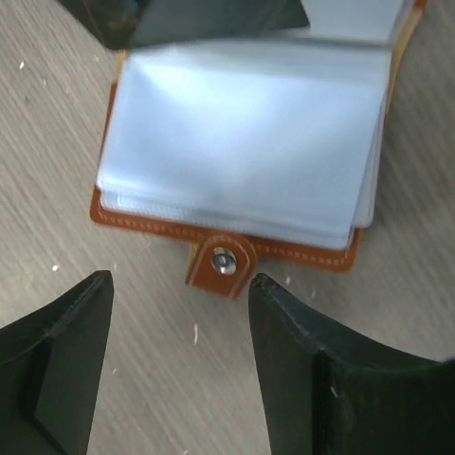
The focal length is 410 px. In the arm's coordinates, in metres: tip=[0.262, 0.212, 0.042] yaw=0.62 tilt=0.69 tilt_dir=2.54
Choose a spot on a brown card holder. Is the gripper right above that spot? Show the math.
Brown card holder: pixel (225, 251)
Going straight down, the gripper lands at: (185, 272)
Error right in the image ≈ 0.017 m
Error up in the image ≈ 0.011 m
Image right, in the arm's axes = (cos(yaw), sin(yaw)) = (cos(0.62), sin(0.62)) = (0.814, 0.581)
Image up, in the arm's axes = (-sin(yaw), cos(yaw)) = (-0.581, 0.814)
Move = error right × image right + error up × image up = 0.017 × (0.814, 0.581) + 0.011 × (-0.581, 0.814) = (0.007, 0.019) m
Goal = tip + move = (0.262, 0.212) + (0.007, 0.019) = (0.269, 0.231) m
Length of the move = √(0.007² + 0.019²) = 0.02025 m
Lined up (within 0.02 m)? 0.02025 ≥ 0.02, so no
